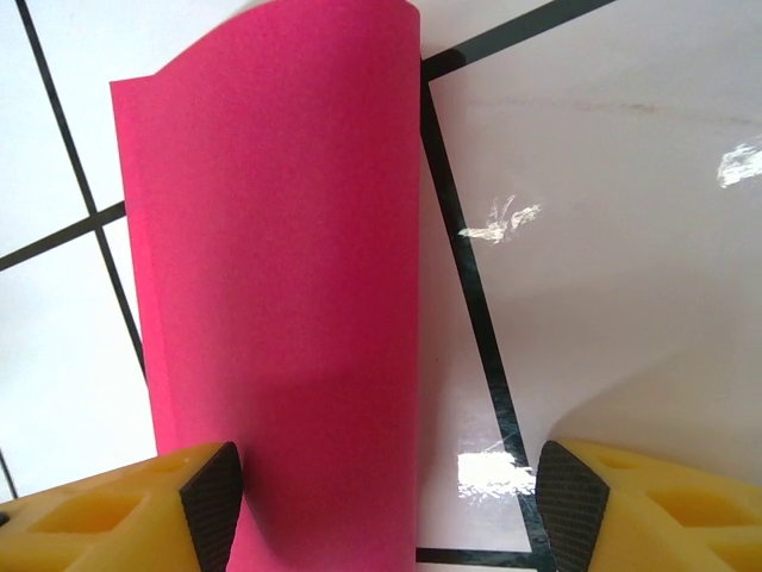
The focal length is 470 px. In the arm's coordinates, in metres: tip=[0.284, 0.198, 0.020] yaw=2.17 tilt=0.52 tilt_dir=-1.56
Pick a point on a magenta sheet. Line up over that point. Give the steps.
Magenta sheet: at (268, 148)
Going straight down, the gripper lands at: (390, 464)
Gap right in the image: about -0.019 m
Gap up in the image: about 0.061 m
Image right, in the arm's axes = (cos(yaw), sin(yaw)) = (cos(2.17), sin(2.17)) = (-0.564, 0.826)
Image up, in the arm's axes = (-sin(yaw), cos(yaw)) = (-0.826, -0.564)
Move = gap right * image right + gap up * image up = -0.019 * (-0.564, 0.826) + 0.061 * (-0.826, -0.564) = (-0.040, -0.050) m
New position = tip + move = (0.284, 0.198) + (-0.040, -0.050) = (0.244, 0.148) m
Length of the move = sqrt((-0.040)^2 + (-0.050)^2) = 0.064 m
Lined up to begin with (within 0.02 m)? 0.064 >= 0.02, so no
